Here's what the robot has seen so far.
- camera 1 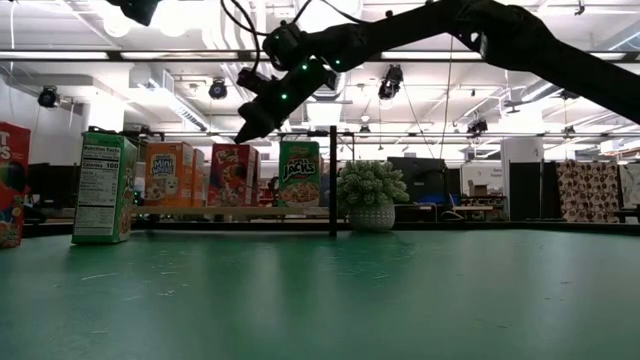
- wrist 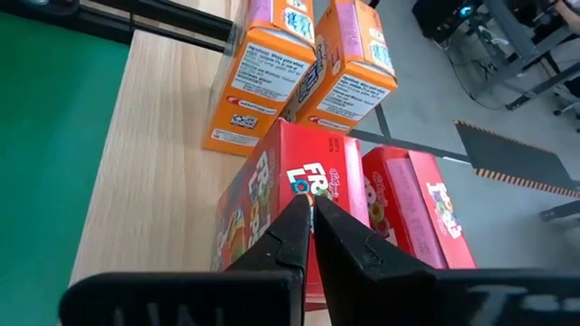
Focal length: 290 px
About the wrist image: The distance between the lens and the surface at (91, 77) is eleven inches.
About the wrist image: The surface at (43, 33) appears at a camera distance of eleven inches.
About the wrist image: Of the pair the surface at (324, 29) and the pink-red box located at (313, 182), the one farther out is the surface at (324, 29).
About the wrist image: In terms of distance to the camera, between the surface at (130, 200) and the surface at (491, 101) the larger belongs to the surface at (491, 101).
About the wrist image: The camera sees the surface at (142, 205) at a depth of eight inches.
